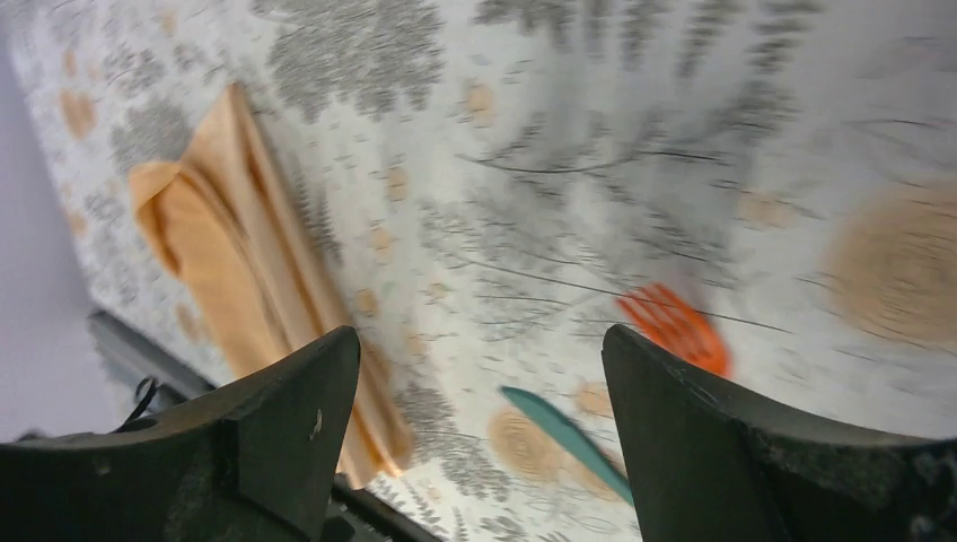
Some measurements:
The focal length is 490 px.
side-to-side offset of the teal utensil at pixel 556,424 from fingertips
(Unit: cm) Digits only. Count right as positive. 3.5
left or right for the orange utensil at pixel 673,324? right
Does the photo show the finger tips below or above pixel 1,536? Above
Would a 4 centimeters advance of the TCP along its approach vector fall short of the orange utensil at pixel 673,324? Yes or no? No
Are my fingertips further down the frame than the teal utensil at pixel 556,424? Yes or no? No
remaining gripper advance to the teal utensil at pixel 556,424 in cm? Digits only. 1.0
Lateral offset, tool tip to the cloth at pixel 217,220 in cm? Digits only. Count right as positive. -17.6
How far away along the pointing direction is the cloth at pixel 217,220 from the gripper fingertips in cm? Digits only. 15.3
